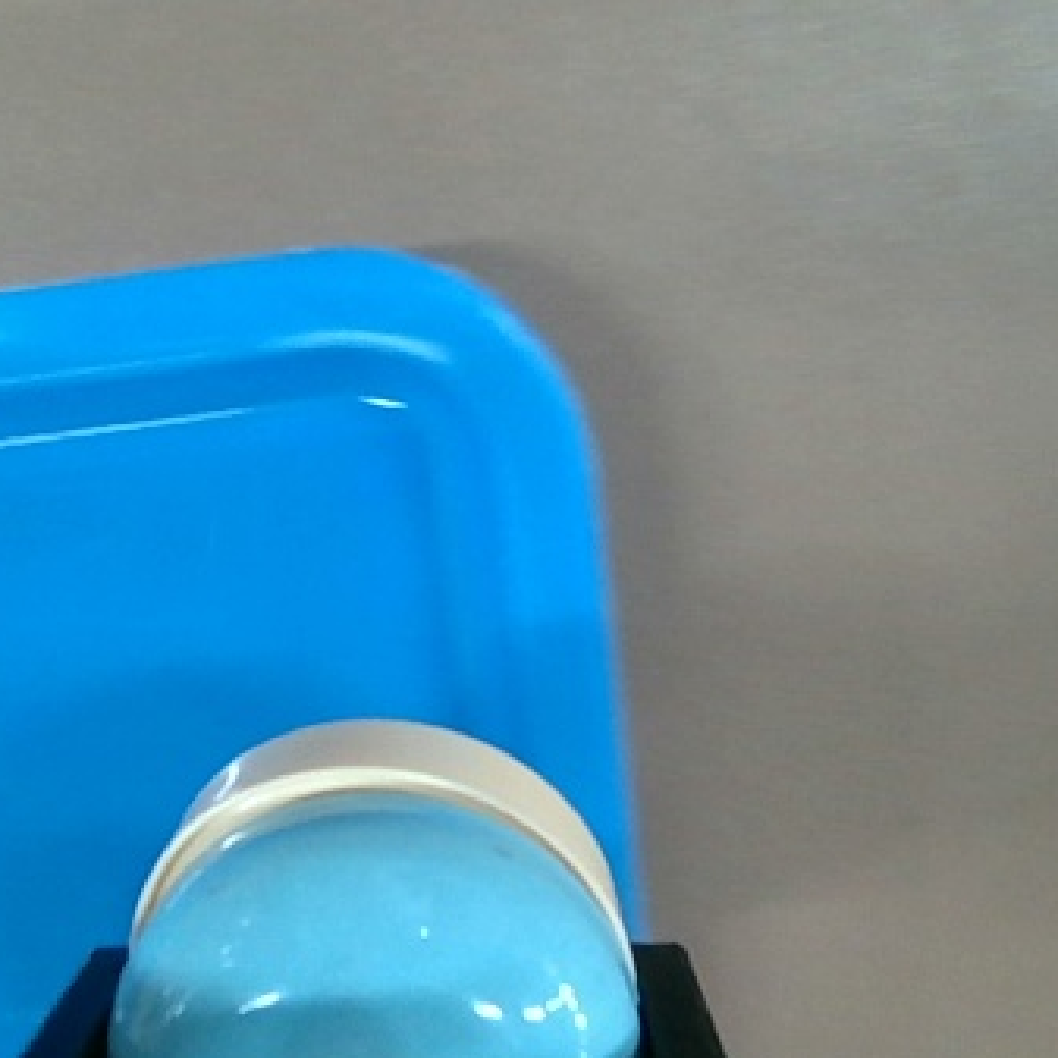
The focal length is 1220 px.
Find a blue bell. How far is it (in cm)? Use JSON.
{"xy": [372, 1056], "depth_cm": 11.4}
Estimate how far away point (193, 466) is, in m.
0.211
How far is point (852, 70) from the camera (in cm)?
19.7
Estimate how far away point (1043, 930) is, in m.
0.231
